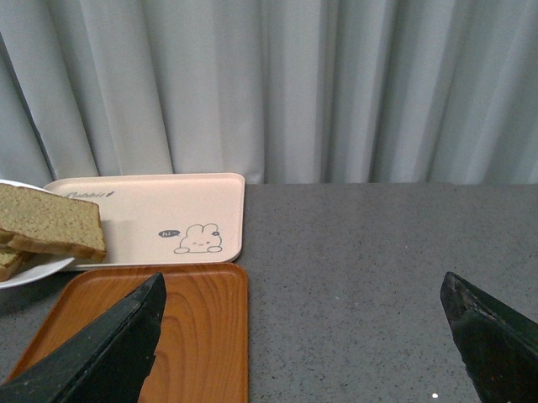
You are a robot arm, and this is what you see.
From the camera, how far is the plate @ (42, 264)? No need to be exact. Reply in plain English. Roughly 16 inches from the viewpoint.
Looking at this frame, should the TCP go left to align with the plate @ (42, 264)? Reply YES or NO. YES
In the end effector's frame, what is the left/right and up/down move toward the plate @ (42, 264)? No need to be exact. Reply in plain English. Shift 12 inches left and 8 inches down.
